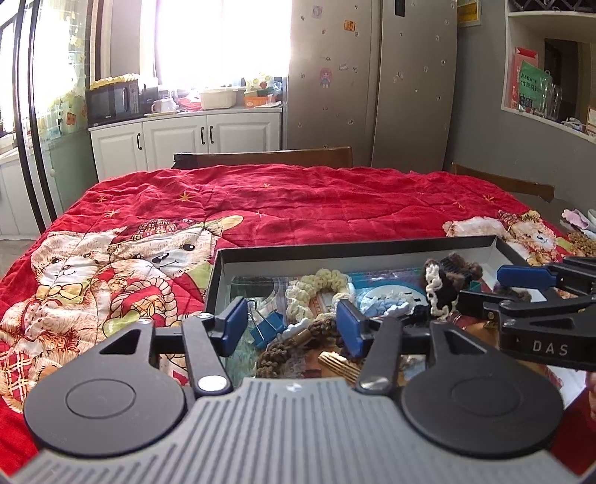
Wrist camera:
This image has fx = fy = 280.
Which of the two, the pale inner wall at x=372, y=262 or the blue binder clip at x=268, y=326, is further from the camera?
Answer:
the pale inner wall
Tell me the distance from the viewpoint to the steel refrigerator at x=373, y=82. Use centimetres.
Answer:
116.7 cm
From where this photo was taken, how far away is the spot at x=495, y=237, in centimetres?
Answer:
27.4 cm
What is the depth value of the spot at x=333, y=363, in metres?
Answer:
0.134 m
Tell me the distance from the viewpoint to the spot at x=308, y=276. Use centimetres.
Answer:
23.2 cm
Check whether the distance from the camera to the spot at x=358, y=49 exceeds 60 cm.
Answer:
yes
